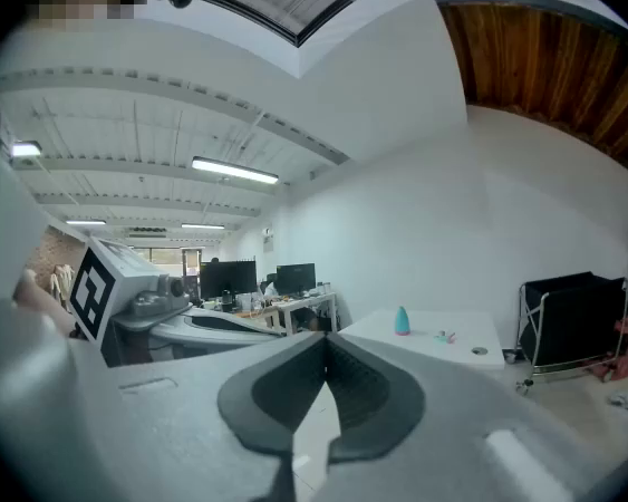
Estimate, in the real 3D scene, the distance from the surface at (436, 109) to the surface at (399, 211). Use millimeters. About 1176 mm
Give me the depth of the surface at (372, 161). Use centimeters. About 205.9 cm
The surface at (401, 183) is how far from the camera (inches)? About 69.9 in
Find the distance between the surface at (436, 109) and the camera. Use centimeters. About 108.9 cm
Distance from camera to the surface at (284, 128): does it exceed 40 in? Yep
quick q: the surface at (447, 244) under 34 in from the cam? Nope
